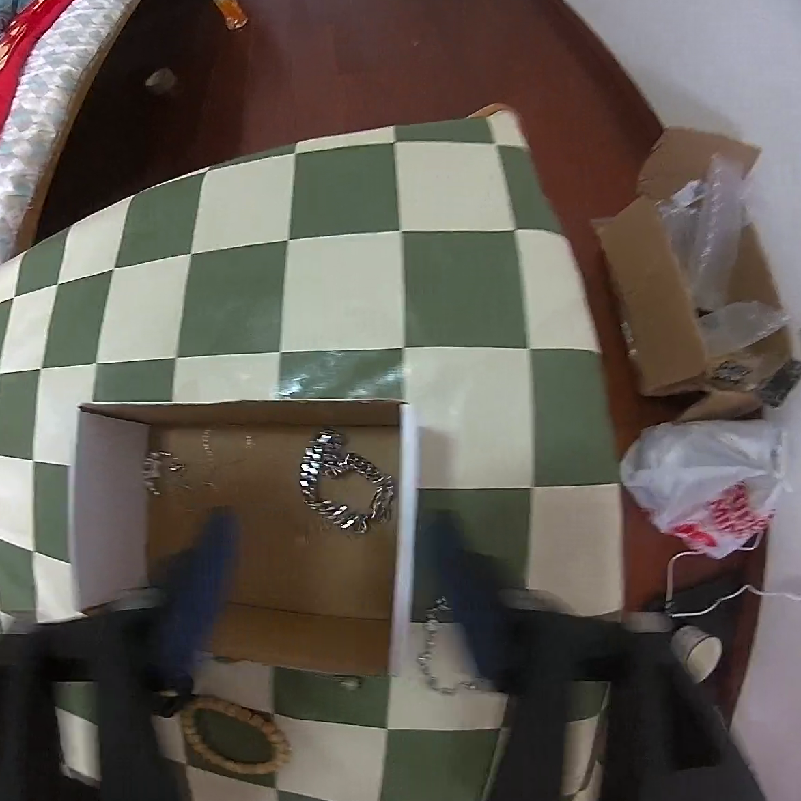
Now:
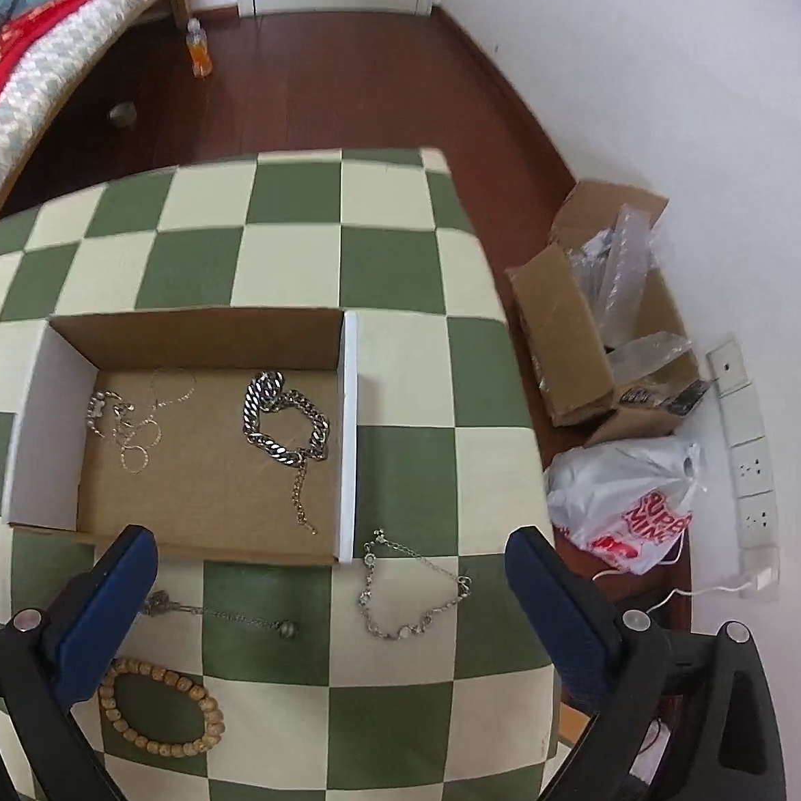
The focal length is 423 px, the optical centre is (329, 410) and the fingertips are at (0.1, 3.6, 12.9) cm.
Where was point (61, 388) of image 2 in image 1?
[111, 461]
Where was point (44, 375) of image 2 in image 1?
[90, 456]
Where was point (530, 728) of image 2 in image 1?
[566, 767]
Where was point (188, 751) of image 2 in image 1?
[259, 770]
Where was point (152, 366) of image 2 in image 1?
[206, 423]
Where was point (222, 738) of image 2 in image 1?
[289, 762]
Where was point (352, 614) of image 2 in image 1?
[412, 670]
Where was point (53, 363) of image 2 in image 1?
[99, 441]
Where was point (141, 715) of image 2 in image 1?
[218, 740]
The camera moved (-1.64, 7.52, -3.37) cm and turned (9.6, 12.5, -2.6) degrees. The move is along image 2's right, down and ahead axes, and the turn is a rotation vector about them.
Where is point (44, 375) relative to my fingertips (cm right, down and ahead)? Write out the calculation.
Same point in image 1: (90, 456)
Lens distortion: too large to triangulate
Depth ≈ 20.5 cm
Right of the camera ≈ -16.7 cm
Down from the camera ≈ -2.0 cm
Offset = (right, down, depth) - fingertips = (-16.7, -2.0, 20.5) - (0.1, 3.6, 12.9) = (-16.8, -5.6, 7.6) cm
Between the fingers? no
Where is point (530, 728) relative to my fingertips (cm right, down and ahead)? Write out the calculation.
Same point in image 1: (566, 767)
Lens distortion: too large to triangulate
Depth ≈ 19.9 cm
Right of the camera ≈ 13.5 cm
Down from the camera ≈ 21.5 cm
Offset = (right, down, depth) - fingertips = (13.5, 21.5, 19.9) - (0.1, 3.6, 12.9) = (13.4, 17.9, 7.0) cm
Between the fingers? no
